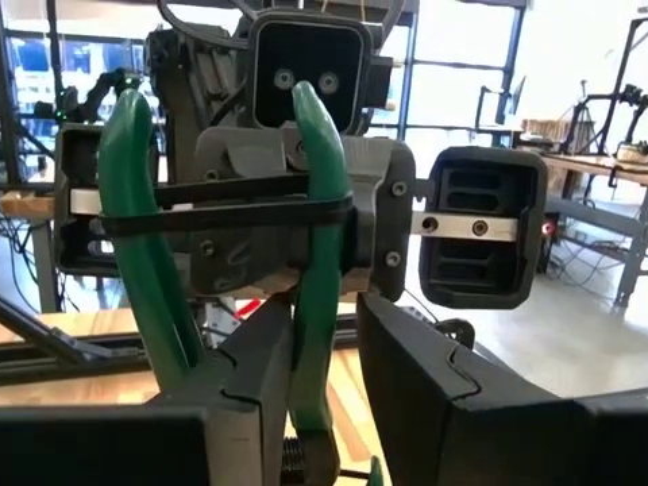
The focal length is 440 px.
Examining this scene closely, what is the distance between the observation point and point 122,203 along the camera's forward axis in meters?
0.08

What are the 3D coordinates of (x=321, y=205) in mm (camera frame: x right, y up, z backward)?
(-1, 8, -90)

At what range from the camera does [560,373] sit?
6.953 ft

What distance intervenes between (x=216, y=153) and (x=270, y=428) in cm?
9.5

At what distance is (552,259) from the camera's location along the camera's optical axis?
3.35 meters

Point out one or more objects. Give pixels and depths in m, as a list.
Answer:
- workbench [617,176]: 2.742 m
- green-handled pruners [324,281]: 0.095 m

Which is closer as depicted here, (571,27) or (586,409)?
(586,409)

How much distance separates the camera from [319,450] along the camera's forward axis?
4.35 inches

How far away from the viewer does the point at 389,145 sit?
5.89 inches

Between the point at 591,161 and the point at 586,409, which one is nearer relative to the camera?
the point at 586,409

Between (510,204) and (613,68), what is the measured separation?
427.3 centimetres

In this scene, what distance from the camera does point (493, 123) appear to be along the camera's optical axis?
4.59m

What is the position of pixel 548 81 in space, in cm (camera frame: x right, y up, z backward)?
(204.6, 147.7, -415.1)

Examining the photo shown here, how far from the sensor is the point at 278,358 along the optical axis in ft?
0.25

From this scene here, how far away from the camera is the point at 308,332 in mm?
99

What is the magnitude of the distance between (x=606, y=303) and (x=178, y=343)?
11.045 ft

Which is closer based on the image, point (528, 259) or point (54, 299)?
point (528, 259)

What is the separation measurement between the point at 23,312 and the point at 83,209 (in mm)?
439
